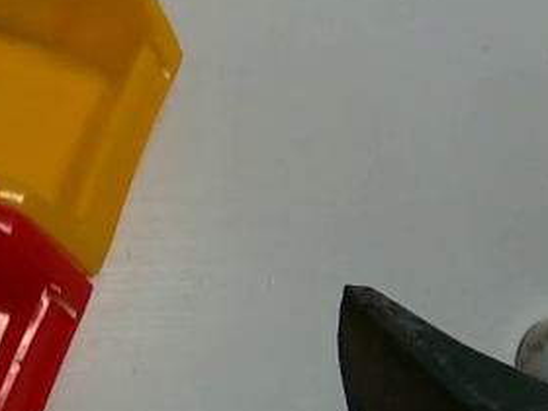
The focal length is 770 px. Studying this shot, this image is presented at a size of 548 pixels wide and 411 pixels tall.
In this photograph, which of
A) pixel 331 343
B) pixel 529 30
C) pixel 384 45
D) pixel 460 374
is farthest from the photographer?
pixel 529 30

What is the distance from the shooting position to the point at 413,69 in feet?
1.513

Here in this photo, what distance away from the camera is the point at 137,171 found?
372 millimetres

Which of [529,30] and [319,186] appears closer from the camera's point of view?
[319,186]

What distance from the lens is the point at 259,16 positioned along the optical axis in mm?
426

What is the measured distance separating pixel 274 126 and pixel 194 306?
0.108 meters

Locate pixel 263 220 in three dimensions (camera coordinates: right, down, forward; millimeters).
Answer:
(-7, 7, 394)

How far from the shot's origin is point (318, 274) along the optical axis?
0.398 m

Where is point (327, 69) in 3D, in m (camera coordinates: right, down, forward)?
(0.028, -0.075, 0.436)

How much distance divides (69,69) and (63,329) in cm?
13.6

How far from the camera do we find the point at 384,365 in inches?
4.83

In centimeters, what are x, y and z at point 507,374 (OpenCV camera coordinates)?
(2.9, 2.1, 10.3)

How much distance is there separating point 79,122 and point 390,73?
0.186m

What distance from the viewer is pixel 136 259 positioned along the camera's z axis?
0.360 meters

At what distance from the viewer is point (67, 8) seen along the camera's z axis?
335mm

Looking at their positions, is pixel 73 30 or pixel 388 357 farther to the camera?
pixel 73 30

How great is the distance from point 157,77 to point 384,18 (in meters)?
0.170

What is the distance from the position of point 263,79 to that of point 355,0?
8.3 cm

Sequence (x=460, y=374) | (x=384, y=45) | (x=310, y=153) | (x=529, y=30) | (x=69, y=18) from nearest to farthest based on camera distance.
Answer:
1. (x=460, y=374)
2. (x=69, y=18)
3. (x=310, y=153)
4. (x=384, y=45)
5. (x=529, y=30)

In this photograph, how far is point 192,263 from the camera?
37.1 cm

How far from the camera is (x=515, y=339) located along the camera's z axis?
0.439 meters

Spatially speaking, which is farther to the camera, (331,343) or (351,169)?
(351,169)

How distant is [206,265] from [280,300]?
42 mm
